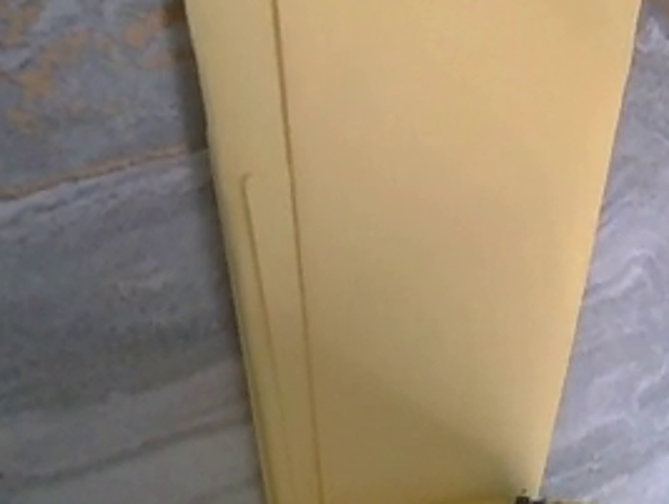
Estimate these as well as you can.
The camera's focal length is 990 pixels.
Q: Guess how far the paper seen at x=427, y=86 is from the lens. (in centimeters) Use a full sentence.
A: The z-distance from the camera to the paper seen at x=427, y=86 is 8.1 centimeters.
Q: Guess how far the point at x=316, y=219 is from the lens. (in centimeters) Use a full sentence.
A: The z-distance from the camera to the point at x=316, y=219 is 7.9 centimeters.
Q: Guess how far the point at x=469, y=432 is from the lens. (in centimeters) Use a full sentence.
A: The z-distance from the camera to the point at x=469, y=432 is 9.1 centimeters.
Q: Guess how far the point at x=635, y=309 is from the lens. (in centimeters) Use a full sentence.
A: The z-distance from the camera to the point at x=635, y=309 is 10.1 centimeters.
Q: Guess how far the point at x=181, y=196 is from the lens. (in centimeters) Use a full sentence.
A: The z-distance from the camera to the point at x=181, y=196 is 7.6 centimeters.
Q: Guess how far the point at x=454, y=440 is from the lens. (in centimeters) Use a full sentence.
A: The z-distance from the camera to the point at x=454, y=440 is 9.0 centimeters.
